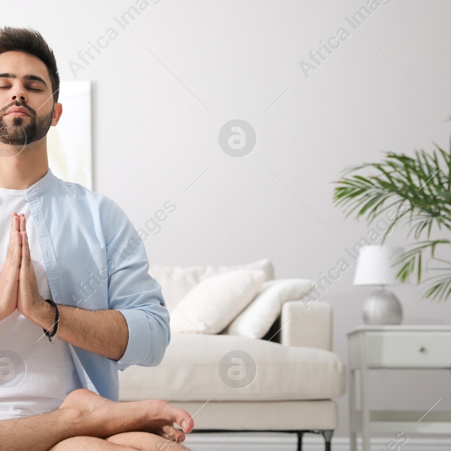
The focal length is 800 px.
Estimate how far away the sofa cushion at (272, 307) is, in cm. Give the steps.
Opposite edges: (225, 332), (314, 282)
Real size: about 42.0 cm
Size in pixels = sqrt((314 - 225)^2 + (332 - 282)^2) = 102 px
Distance from the camera = focal length * real size / size in pixels = 800 * 42.0 / 102 = 329.4 cm
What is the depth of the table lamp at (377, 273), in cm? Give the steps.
Opposite edges: (374, 245), (379, 324)
Real size: about 35.6 cm
Size in pixels = sqrt((379 - 374)^2 + (324 - 245)^2) = 79 px
Distance from the camera = focal length * real size / size in pixels = 800 * 35.6 / 79 = 360.5 cm
